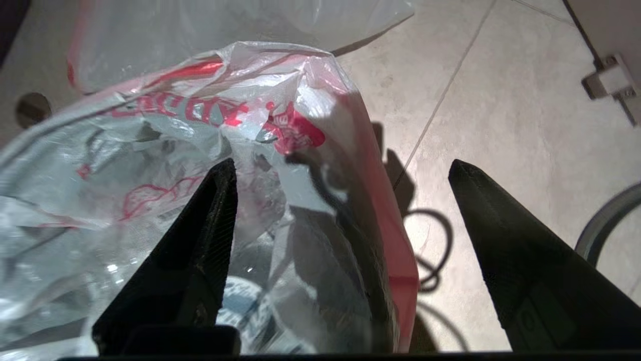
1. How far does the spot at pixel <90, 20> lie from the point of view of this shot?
510 millimeters
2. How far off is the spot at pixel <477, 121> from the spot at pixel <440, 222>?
132 millimeters
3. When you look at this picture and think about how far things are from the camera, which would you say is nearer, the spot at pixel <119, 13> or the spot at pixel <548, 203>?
The spot at pixel <548, 203>
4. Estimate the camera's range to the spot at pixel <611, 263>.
374 millimeters
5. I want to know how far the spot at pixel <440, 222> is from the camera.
402 millimeters
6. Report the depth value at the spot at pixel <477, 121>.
392 millimeters
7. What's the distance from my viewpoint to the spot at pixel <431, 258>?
405 millimeters
